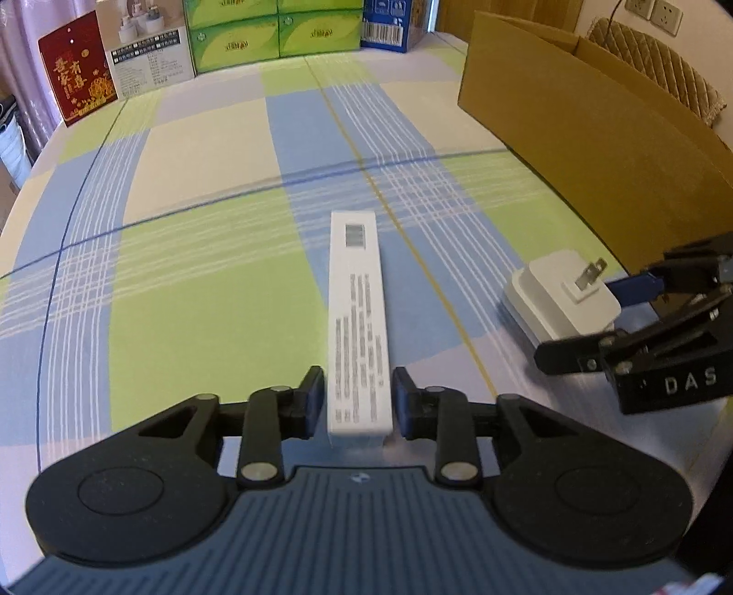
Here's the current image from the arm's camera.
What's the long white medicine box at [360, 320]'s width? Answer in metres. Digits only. 0.024
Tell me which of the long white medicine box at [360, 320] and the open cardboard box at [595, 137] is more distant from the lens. open cardboard box
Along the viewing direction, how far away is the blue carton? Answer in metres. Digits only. 0.425
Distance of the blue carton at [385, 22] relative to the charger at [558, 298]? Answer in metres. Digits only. 0.517
